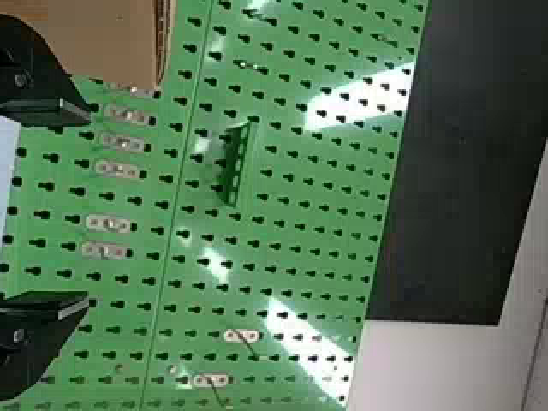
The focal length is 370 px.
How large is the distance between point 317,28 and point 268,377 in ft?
2.45

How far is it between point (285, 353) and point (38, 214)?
56.5 cm

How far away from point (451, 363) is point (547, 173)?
2.680ft

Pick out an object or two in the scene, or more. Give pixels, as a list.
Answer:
- box (107,40)

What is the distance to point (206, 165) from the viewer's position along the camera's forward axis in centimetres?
70.6

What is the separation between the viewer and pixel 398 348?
4.370 feet

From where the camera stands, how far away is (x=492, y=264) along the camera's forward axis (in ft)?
4.85

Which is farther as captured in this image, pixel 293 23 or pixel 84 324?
pixel 293 23

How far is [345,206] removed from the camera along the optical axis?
83.3 cm

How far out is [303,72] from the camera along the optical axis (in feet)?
2.53

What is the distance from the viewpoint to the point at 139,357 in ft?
2.25

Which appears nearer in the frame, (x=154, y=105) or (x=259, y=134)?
(x=154, y=105)

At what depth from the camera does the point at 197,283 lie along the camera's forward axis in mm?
729

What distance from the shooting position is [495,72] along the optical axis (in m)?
1.36

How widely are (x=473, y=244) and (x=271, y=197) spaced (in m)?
1.03

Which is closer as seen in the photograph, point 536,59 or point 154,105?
point 154,105

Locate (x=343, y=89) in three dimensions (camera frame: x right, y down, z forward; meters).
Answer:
(0.148, -0.250, 0.811)

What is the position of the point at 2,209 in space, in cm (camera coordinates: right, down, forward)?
(-43.0, 0.7, 55.3)
